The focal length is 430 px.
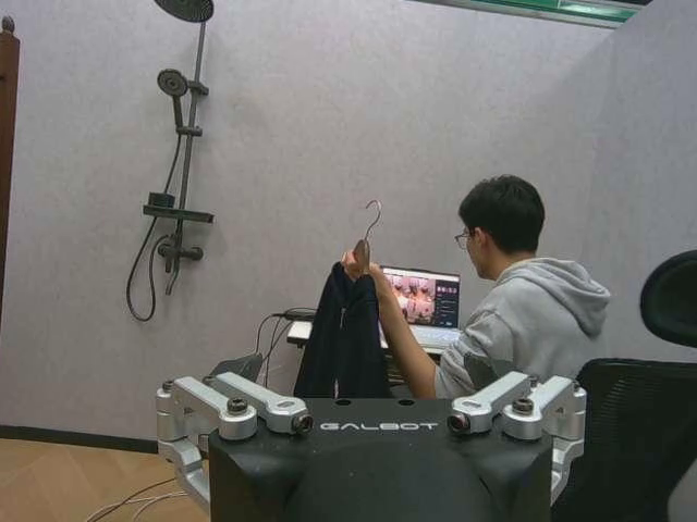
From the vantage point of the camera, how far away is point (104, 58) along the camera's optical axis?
6.077ft

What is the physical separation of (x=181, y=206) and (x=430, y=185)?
109.5 centimetres

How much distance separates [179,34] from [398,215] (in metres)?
1.250

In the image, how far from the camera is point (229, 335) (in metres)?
1.923

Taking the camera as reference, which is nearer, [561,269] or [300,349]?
[561,269]

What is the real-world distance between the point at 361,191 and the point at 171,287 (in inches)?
36.34

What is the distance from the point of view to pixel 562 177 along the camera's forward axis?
192.5 cm

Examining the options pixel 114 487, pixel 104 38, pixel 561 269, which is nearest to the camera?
pixel 561 269

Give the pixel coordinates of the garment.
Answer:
[345,343]

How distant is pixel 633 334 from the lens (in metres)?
1.549

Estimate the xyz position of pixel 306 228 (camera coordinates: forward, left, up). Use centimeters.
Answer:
(190.9, 16.8, 15.7)

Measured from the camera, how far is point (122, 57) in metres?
1.854

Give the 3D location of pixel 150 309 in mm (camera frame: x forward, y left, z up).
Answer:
(1907, 867, -204)

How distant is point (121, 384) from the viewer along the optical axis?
1.922 metres

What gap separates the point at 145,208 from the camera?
1757 mm

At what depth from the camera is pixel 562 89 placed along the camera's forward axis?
1.906 meters

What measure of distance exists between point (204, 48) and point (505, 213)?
1549mm
